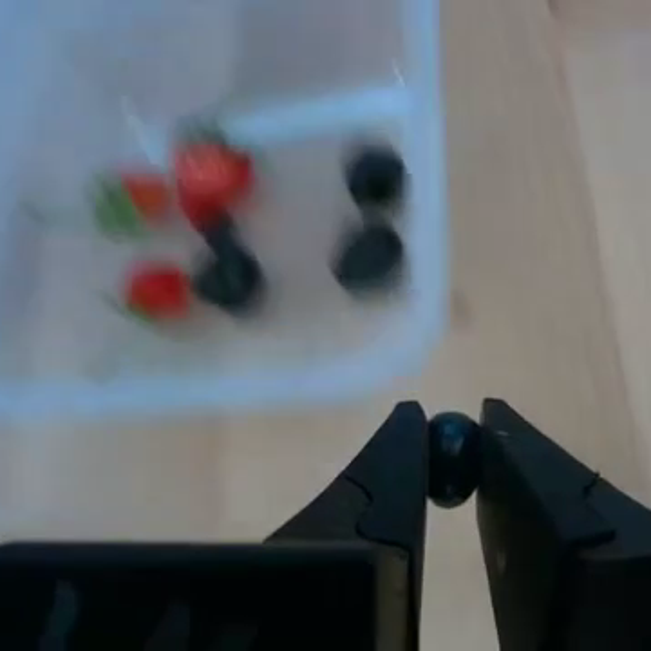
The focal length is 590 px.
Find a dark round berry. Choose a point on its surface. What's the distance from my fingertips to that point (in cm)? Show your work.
Where the fingertips would meet: at (452, 434), depth: about 11.0 cm
Dark round berry: at (369, 259), depth: about 20.2 cm
Forward = object depth - fingertip depth = 20.2 - 11.0 = 9.2 cm
Right of the fingertips: about -2.0 cm
Down from the fingertips: about -4.4 cm
Straight-line distance = sqrt(forward^2 + right^2 + down^2) = sqrt(9.2^2 + (-2.0)^2 + (-4.4)^2) = 10.4 cm
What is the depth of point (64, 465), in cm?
23.1
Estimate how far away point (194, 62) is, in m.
0.27
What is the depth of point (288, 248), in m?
0.23
